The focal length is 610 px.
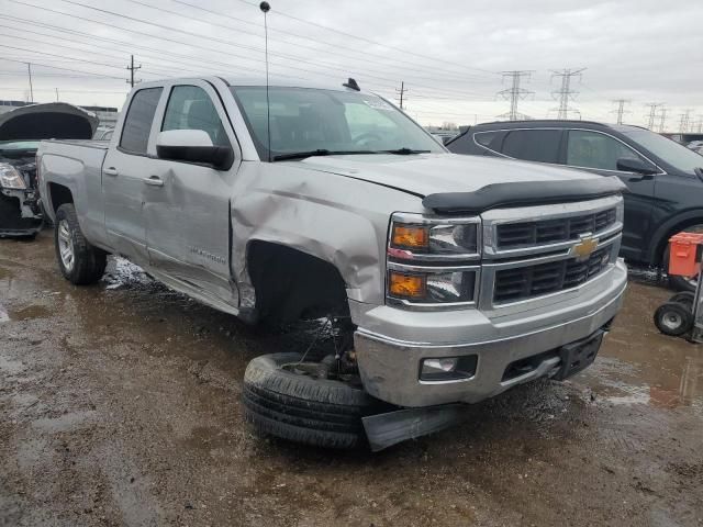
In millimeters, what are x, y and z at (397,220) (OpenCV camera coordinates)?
(193, -184, 2600)

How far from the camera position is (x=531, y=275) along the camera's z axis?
284cm

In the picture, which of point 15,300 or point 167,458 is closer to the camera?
point 167,458

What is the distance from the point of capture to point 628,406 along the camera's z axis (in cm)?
392

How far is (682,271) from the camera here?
17.4 ft

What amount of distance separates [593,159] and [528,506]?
552 cm

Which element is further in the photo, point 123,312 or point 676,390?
point 123,312

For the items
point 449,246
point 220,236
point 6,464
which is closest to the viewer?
point 449,246

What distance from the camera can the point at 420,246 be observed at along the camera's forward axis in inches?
101

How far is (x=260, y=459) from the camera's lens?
316 cm

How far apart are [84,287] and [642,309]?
5.76 m

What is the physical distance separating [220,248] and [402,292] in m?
1.48

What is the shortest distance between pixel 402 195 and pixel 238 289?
141cm

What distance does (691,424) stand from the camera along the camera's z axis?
3676mm

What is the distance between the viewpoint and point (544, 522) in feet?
8.72

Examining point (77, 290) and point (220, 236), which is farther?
point (77, 290)

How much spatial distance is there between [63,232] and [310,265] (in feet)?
13.9

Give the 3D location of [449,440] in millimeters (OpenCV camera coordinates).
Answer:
(543, 980, 3385)

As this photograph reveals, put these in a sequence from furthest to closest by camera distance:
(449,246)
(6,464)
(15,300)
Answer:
(15,300) > (6,464) > (449,246)

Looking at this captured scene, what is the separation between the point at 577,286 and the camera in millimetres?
3141

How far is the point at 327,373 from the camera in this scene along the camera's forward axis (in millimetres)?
3135

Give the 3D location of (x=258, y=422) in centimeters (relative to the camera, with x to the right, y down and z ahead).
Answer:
(-47, 80, 309)

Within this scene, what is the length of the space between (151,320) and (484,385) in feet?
11.9
